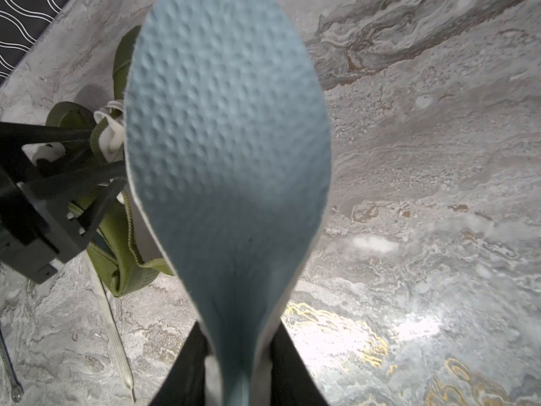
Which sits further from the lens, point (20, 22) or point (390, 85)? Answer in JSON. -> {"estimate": "point (20, 22)"}
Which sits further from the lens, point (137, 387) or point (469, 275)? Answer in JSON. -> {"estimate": "point (137, 387)"}
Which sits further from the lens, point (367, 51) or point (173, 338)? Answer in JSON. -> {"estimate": "point (173, 338)"}
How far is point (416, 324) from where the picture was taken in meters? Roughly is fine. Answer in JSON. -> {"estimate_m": 0.20}
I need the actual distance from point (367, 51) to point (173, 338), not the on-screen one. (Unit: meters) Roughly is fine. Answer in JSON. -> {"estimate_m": 0.35}
